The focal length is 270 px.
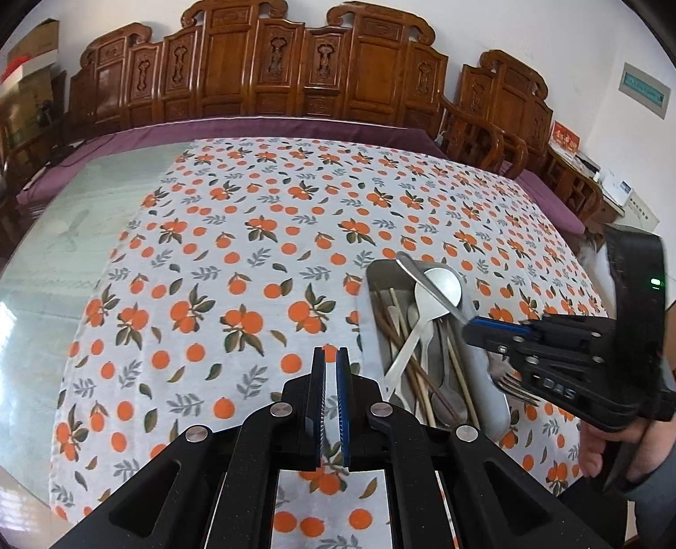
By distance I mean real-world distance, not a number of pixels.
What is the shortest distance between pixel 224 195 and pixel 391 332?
1.161 ft

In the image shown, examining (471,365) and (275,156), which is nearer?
(471,365)

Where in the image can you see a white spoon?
(445, 285)

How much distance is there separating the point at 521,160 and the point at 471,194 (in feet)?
1.47

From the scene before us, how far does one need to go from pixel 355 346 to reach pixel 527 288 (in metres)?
0.34

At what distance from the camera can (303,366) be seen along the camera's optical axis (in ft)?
0.86

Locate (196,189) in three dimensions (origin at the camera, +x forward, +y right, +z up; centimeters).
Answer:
(43.7, -25.7, 15.9)

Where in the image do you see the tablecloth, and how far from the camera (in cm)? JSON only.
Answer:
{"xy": [287, 234], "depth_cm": 38.5}

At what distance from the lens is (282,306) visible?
12.02 inches

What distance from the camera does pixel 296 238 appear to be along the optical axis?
0.38m

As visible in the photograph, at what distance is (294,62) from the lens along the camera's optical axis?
0.97 m

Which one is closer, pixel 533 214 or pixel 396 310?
pixel 396 310

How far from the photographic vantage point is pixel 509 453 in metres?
0.21

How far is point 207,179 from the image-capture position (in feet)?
1.51

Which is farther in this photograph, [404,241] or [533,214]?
[533,214]

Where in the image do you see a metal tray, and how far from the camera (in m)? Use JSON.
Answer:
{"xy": [487, 388], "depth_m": 0.239}

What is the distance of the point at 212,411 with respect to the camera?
214 mm

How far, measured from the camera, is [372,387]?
3.66 inches

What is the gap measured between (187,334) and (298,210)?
0.840 ft

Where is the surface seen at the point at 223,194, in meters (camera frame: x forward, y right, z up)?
(0.433, -0.198, 0.141)
